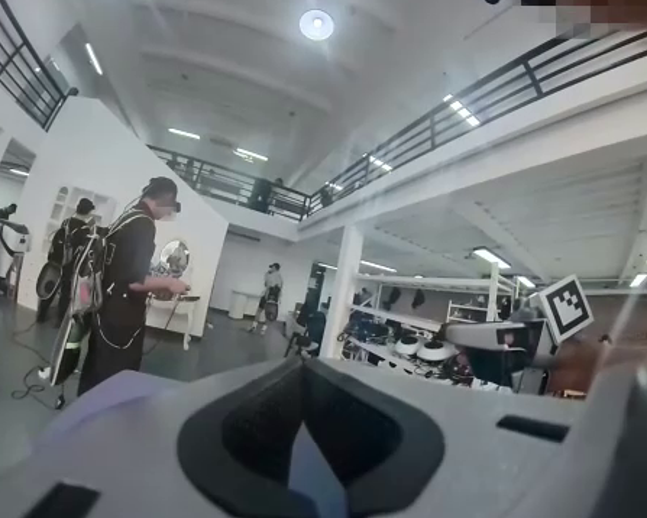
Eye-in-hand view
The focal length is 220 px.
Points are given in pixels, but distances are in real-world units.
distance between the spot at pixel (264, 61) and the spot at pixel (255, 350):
20 feet
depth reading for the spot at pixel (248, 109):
17 feet
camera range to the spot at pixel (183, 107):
16 feet
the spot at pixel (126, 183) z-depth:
8 feet
